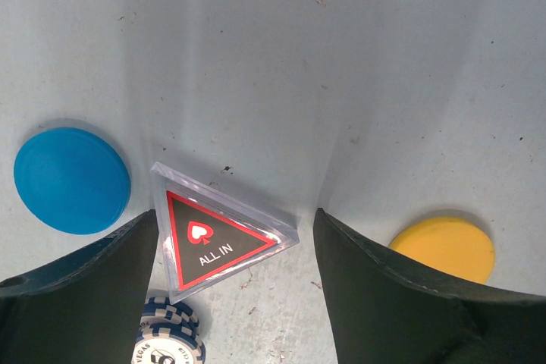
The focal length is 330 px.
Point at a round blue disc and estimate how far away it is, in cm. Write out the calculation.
Location: (70, 172)
Opposite edges: (18, 153), (124, 206)
Size in pixels = sqrt((124 - 18)**2 + (206 - 153)**2) = 119 px
Real size ~ 4.9 cm
Distance = focal length * real size / size in pixels = 330 * 4.9 / 119 = 13.6 cm
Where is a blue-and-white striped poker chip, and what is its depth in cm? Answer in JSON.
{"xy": [169, 343], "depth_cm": 16.3}
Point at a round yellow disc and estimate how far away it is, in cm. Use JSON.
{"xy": [444, 242], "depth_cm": 14.9}
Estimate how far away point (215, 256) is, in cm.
15.6
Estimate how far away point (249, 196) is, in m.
0.147
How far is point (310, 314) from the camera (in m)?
0.174
